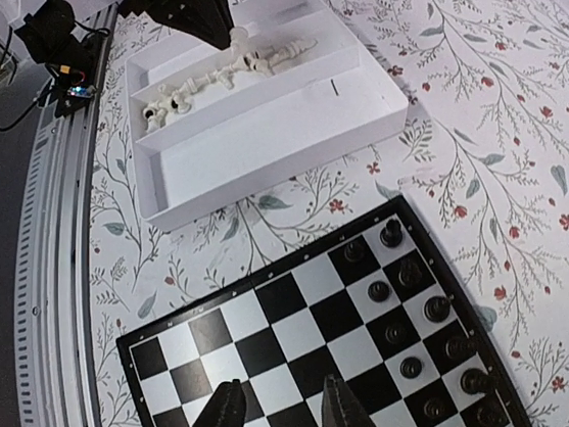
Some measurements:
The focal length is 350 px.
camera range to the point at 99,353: 29.2 centimetres
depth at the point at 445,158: 29.6 centimetres
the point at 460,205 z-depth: 27.7 centimetres
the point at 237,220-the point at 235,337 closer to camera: The point at 235,337
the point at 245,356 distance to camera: 25.1 centimetres
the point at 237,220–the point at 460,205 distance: 20.0 centimetres
